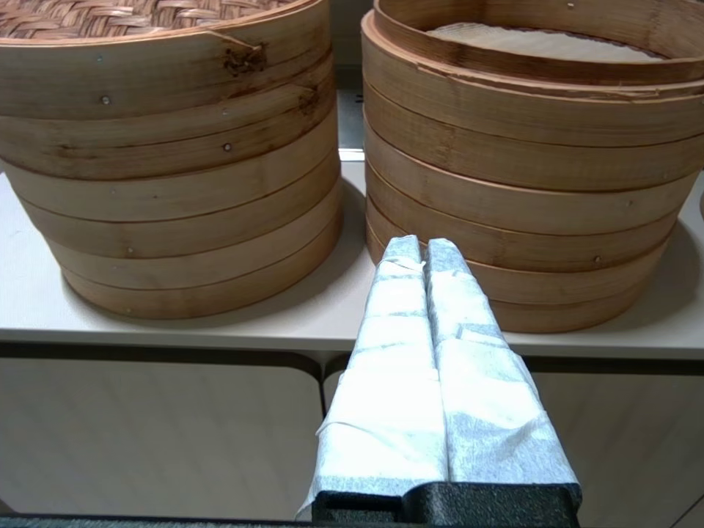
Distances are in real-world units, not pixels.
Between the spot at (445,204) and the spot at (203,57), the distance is 165 mm.
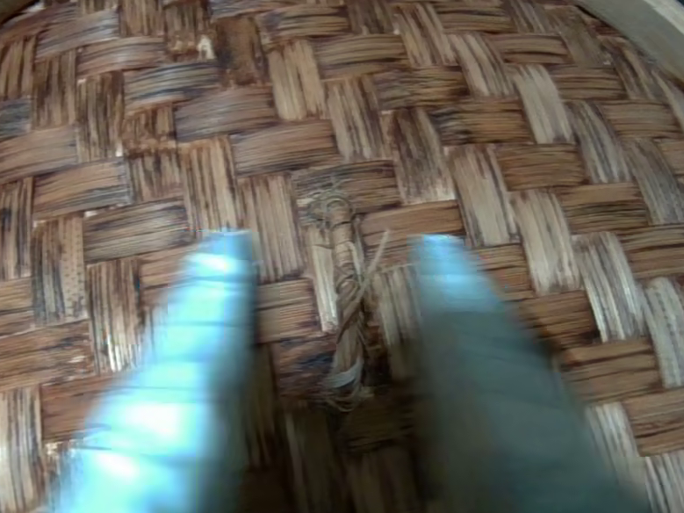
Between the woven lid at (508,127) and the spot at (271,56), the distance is 68 mm.
